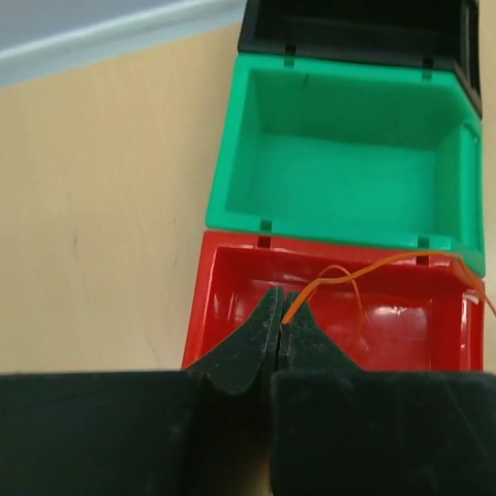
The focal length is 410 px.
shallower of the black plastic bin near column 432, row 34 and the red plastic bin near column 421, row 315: the red plastic bin
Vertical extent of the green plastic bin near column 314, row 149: 7.9 cm
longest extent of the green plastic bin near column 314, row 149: 18.0 cm
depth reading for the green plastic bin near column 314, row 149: 32.5 cm
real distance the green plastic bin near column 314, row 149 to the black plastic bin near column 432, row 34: 15.6 cm
